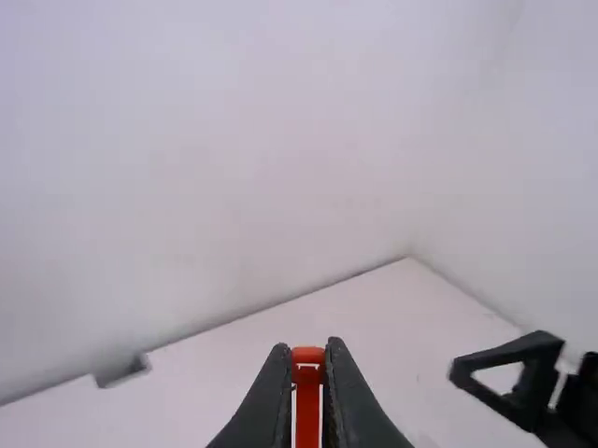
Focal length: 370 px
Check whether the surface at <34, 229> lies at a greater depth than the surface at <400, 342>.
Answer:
no
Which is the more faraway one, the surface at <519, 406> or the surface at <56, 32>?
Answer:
the surface at <56, 32>
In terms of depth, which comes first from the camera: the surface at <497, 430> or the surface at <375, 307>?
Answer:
the surface at <497, 430>
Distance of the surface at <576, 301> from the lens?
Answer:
about 31.4 in
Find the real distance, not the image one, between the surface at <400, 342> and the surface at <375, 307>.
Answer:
about 3.9 in
